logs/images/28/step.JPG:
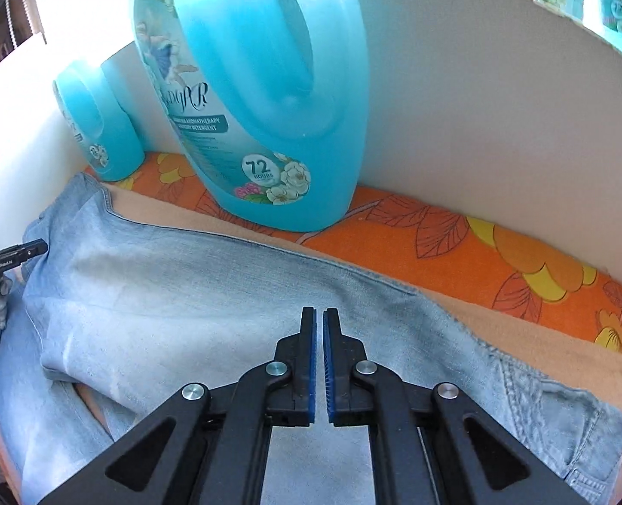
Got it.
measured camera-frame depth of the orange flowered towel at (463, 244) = 6.9 inches
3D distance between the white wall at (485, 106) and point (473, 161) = 1.6 inches
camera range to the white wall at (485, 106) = 4.4 inches
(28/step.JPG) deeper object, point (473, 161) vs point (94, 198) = Point (94, 198)
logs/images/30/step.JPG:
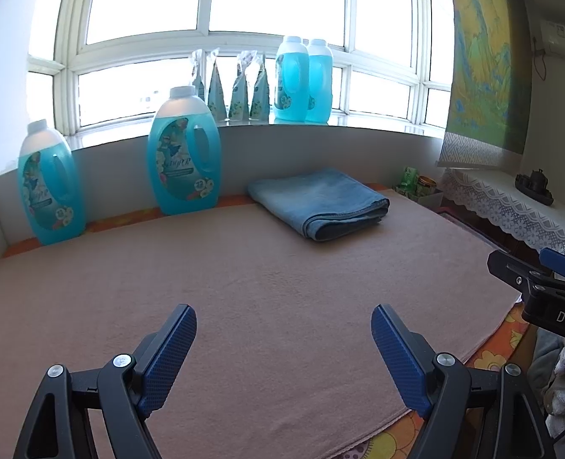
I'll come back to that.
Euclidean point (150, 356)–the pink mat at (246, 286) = 10.9 inches
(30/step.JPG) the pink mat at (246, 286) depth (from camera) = 13.8 inches
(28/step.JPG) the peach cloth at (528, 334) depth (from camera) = 5.0 inches
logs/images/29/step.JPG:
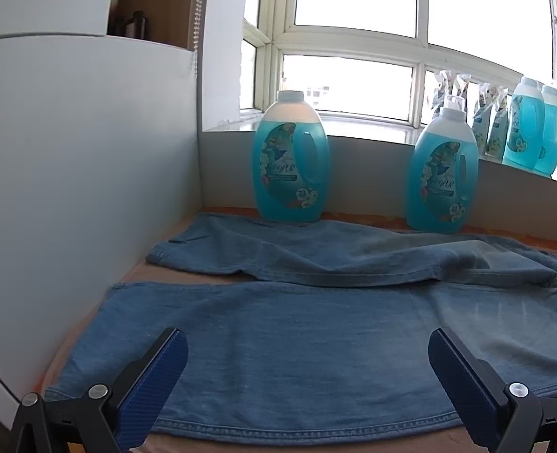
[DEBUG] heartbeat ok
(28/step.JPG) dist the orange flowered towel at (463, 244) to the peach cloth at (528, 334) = 3.3 inches
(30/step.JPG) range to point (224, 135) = 23.3 inches
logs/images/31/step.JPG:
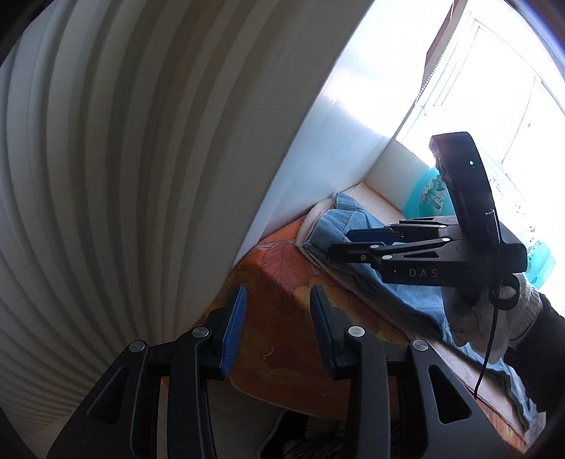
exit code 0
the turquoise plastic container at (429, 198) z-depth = 22.7 inches
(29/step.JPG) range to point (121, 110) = 16.2 inches
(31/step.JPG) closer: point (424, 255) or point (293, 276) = Point (424, 255)
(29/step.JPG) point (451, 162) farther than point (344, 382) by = 10.3 inches
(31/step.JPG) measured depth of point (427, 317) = 8.9 inches
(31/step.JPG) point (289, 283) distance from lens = 8.3 inches
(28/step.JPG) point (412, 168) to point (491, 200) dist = 2.6 inches
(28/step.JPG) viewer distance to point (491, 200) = 6.3 inches
